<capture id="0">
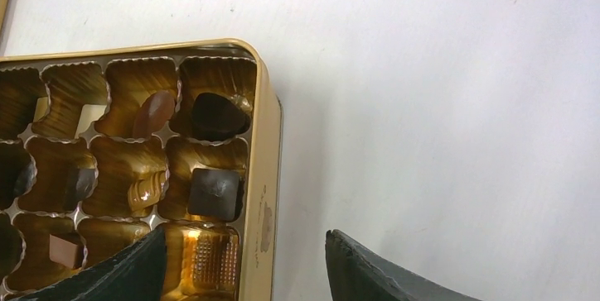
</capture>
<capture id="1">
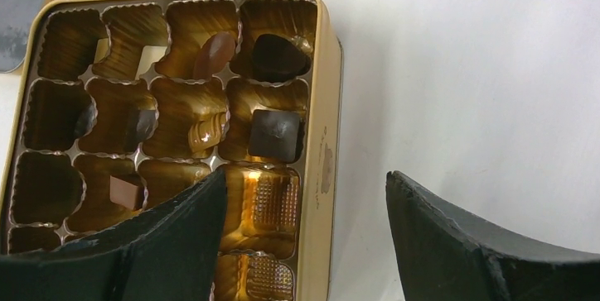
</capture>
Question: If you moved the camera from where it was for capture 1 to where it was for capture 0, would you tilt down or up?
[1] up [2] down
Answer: 1

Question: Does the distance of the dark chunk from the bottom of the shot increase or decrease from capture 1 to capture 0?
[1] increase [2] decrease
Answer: 2

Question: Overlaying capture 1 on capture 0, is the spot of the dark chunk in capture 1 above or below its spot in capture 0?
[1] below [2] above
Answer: 2

